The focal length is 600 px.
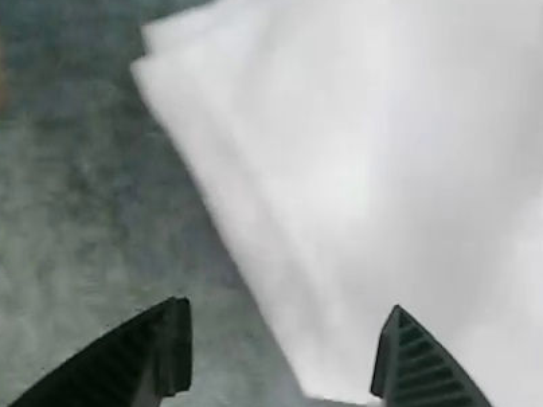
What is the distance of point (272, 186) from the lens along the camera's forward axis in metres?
0.160

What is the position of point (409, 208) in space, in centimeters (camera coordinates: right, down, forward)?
(3.6, 0.1, 16.3)

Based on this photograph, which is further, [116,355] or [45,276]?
[45,276]

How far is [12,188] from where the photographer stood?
0.162 metres

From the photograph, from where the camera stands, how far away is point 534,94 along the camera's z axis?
14.6 centimetres

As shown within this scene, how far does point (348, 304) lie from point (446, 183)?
4.6 centimetres

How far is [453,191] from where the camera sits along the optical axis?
160 millimetres

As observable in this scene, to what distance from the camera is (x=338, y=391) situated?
19.8 centimetres

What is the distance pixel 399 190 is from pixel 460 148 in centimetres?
1.8

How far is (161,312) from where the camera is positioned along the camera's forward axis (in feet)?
0.403

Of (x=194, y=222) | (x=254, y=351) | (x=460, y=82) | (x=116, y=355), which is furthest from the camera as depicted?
(x=254, y=351)

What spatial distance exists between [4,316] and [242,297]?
0.076m

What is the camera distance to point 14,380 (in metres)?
0.200

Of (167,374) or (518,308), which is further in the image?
(518,308)

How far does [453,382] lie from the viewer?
0.337 feet

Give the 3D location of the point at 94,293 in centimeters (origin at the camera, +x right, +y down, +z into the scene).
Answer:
(-5.4, 2.7, 18.1)

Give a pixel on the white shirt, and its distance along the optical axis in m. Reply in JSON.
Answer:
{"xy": [391, 139], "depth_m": 0.153}

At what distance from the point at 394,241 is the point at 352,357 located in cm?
4.5
